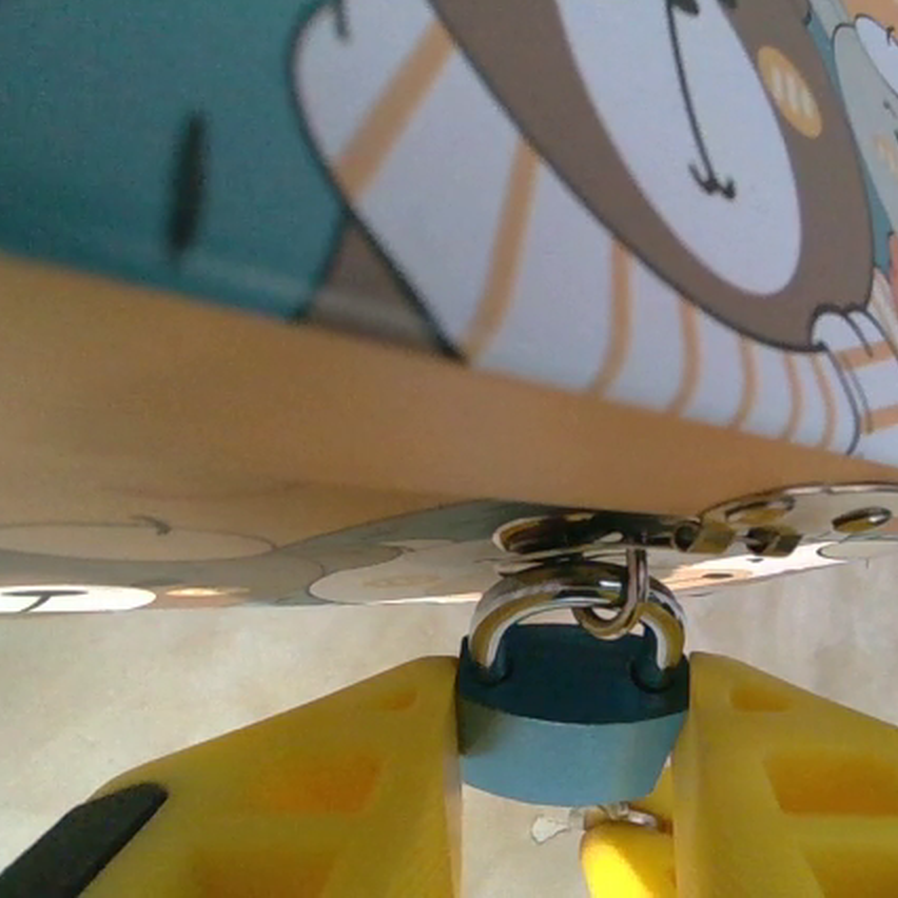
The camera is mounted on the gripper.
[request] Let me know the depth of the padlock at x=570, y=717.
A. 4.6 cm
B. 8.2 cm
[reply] B.
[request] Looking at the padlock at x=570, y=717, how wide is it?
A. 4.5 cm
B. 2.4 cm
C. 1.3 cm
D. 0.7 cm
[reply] B.
